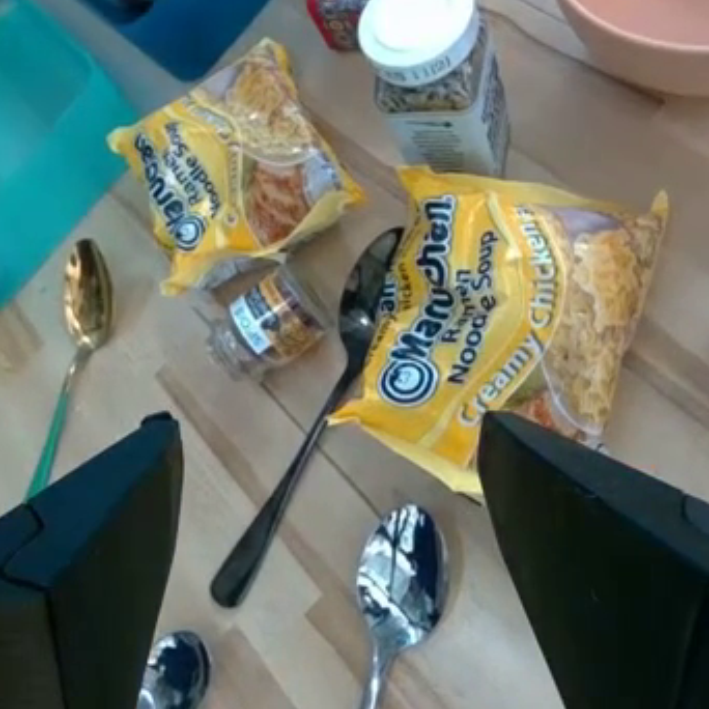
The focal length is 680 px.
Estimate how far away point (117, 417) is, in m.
0.395
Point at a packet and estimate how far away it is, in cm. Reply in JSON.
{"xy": [523, 264], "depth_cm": 25.9}
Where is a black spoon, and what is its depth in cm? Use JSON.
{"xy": [357, 322], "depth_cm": 32.3}
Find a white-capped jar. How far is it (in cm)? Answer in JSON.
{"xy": [426, 42], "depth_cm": 24.9}
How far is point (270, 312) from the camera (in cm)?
32.4
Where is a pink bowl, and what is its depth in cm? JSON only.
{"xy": [693, 30], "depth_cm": 30.8}
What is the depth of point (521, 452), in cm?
9.2
